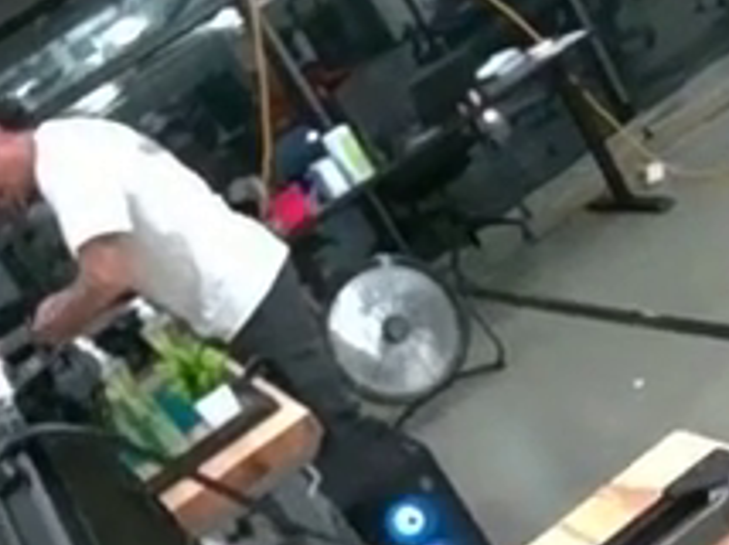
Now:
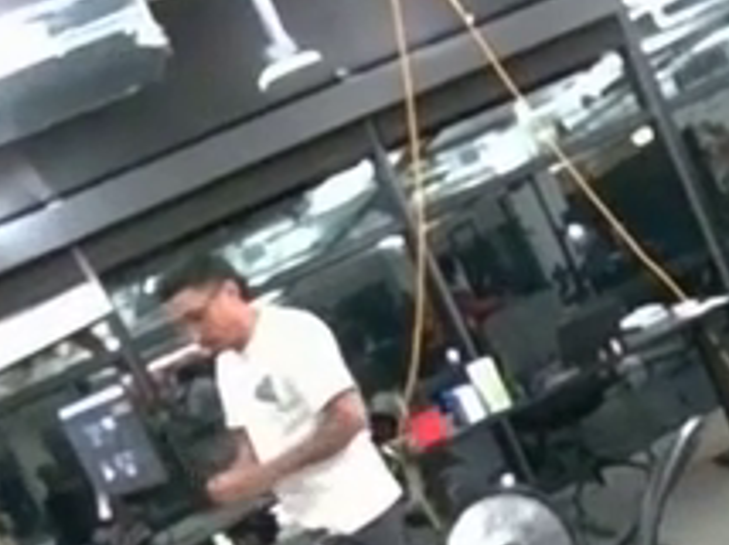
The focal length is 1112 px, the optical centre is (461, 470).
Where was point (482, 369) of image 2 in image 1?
[339, 138]
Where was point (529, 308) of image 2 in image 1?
[381, 69]
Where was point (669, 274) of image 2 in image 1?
[522, 15]
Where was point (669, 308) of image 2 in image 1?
[525, 51]
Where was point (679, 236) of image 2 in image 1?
out of view
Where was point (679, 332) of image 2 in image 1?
[538, 76]
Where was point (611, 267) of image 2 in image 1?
[462, 19]
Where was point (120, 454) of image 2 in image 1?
out of view
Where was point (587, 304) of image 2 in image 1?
[441, 60]
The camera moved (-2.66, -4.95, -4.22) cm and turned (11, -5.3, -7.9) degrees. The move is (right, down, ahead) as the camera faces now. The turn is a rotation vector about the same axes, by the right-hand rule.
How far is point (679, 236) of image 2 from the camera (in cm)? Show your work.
Match in image 1: out of view, so can't triangulate
Estimated depth ≈ 501.6 cm
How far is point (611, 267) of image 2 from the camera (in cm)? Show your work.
Match in image 1: (462, 19)
Lens distortion: small
Corrected for the turn = (462, 19) rotated by (-11, 5.3, 7.9) degrees = (607, 261)
Shift in y = 261 - 267 = -6 px, too small to triangulate
Estimated depth ≈ 500.5 cm
